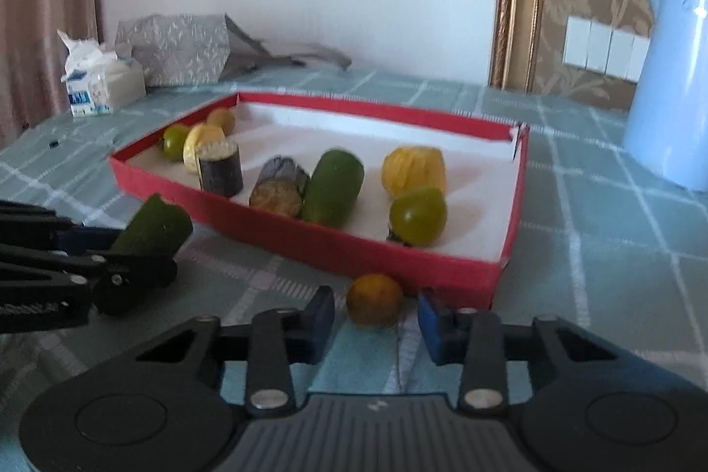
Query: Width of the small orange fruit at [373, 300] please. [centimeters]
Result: That'd be about 2.6 cm.
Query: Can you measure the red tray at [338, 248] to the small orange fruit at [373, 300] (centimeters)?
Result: It comes to 4.1 cm.
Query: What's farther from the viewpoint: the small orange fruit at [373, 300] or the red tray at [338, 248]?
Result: The more distant is the red tray.
